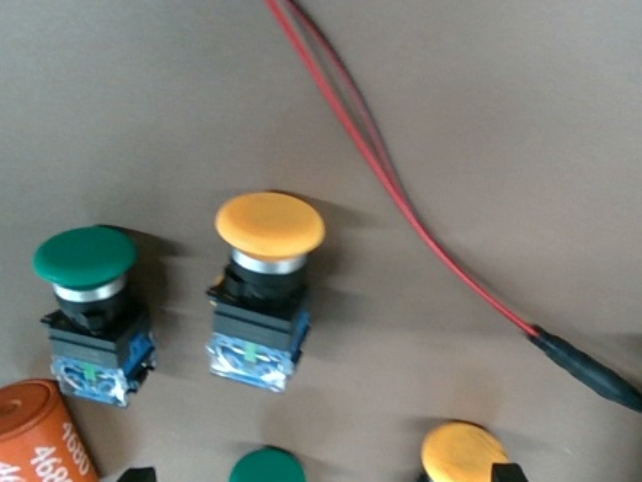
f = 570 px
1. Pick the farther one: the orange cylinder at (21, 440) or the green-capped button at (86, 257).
orange cylinder
